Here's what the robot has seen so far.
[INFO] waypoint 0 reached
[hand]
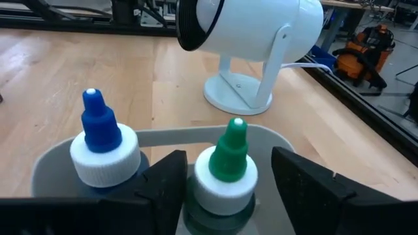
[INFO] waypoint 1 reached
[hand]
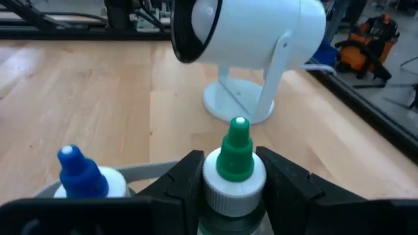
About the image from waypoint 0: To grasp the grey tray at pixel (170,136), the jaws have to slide left.
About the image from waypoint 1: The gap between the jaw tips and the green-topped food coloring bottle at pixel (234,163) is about 2.9 centimetres.
